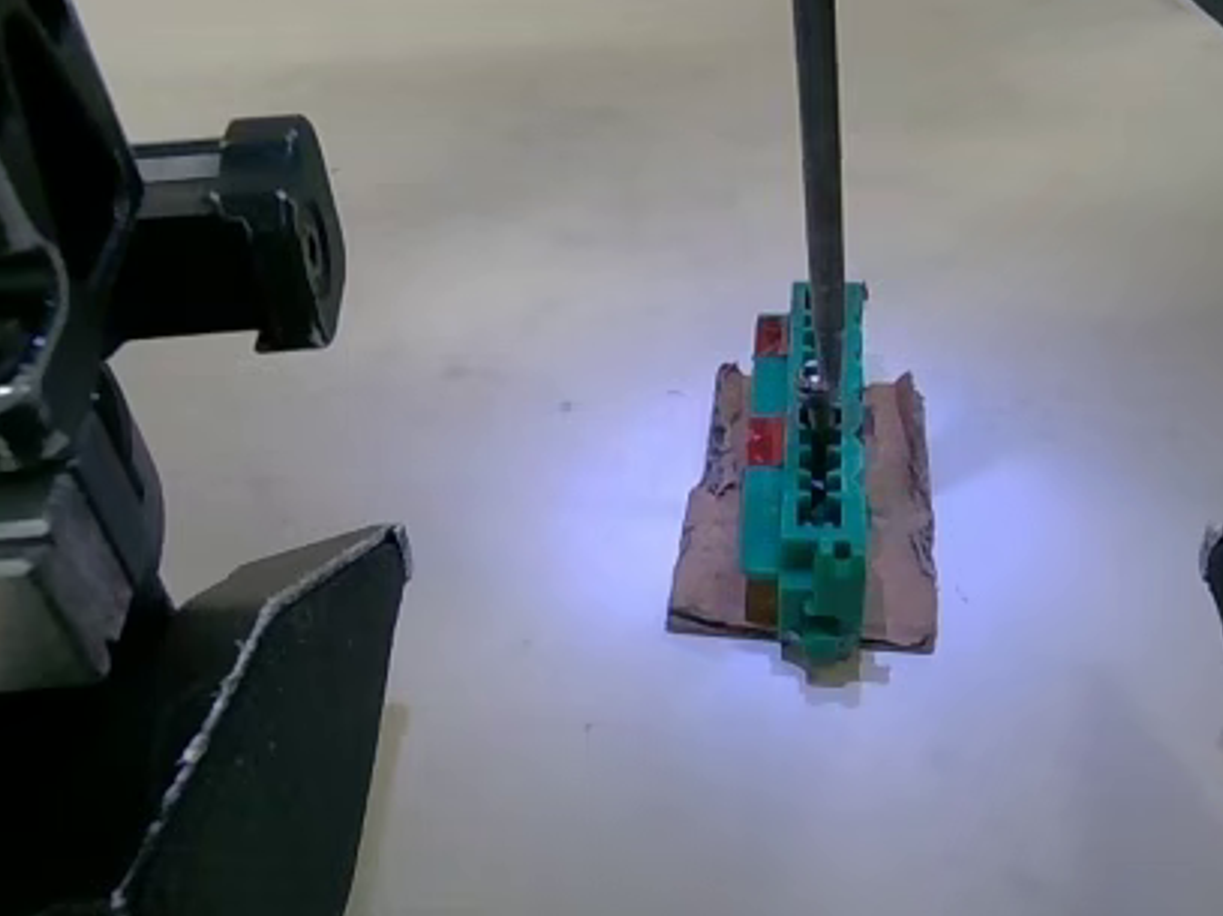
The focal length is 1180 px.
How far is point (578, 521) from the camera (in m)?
0.14
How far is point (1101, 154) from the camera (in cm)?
19.5
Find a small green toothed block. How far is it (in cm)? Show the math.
Position in the image: (806, 497)
Endpoints: (746, 473), (863, 473)
Apparent span = 863 - 746 = 117 px
True span: about 1.3 cm
Depth = focal length * true span / apparent span = 1180 * 1.3 / 117 = 13.1 cm
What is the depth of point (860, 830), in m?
0.11
